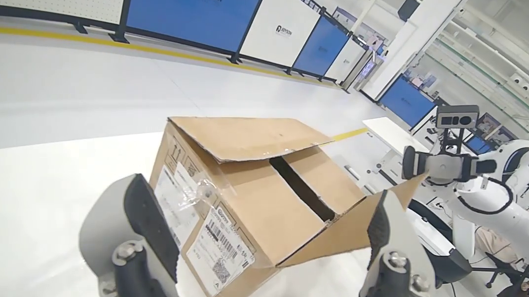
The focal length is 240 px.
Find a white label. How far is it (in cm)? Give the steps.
Position in the image: (219, 255)
Edge pixels: (200, 229), (234, 278)
Size in pixels = sqrt((234 - 200)^2 + (278 - 229)^2) = 60 px
True size ≈ 7.5 cm
Depth = focal length * true size / size in pixels = 240 * 7.5 / 60 = 30.0 cm
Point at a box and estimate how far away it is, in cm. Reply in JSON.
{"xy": [252, 199], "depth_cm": 28.7}
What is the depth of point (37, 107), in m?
1.177
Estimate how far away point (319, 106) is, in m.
3.893
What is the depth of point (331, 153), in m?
2.802
